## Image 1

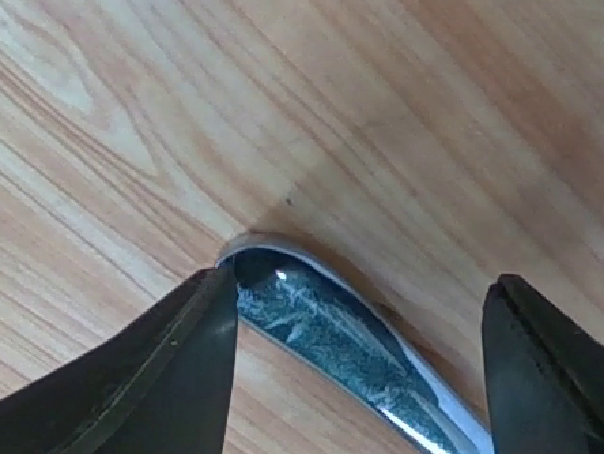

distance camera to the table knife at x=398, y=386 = 165 mm
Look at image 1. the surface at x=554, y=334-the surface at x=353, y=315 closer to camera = The surface at x=554, y=334
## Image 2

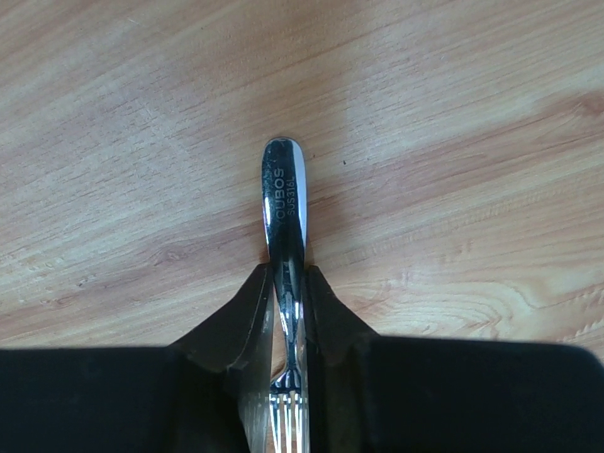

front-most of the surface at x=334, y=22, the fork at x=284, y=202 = The surface at x=334, y=22
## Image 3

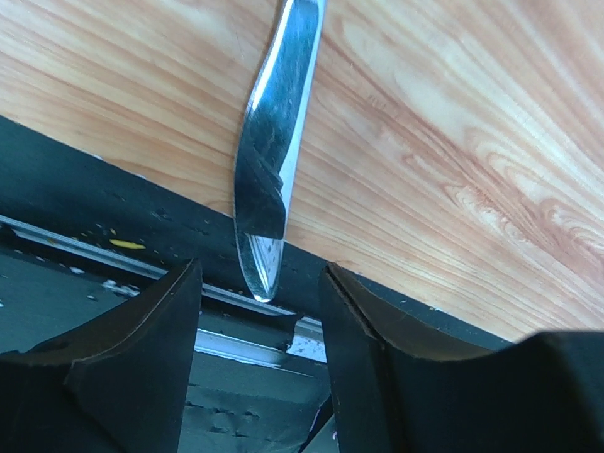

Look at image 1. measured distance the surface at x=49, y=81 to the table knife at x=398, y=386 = 83 mm
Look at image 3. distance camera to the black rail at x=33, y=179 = 120 mm
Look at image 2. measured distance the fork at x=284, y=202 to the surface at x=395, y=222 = 40 mm
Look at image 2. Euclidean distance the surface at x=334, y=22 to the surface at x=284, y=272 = 78 mm
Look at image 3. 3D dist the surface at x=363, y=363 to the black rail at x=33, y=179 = 112 mm
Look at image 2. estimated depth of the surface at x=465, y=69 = 112 mm
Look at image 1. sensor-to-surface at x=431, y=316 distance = 163 mm
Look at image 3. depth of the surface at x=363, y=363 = 86 mm
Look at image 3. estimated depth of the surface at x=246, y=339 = 178 mm
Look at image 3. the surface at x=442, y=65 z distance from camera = 155 mm
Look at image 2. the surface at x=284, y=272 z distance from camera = 140 mm
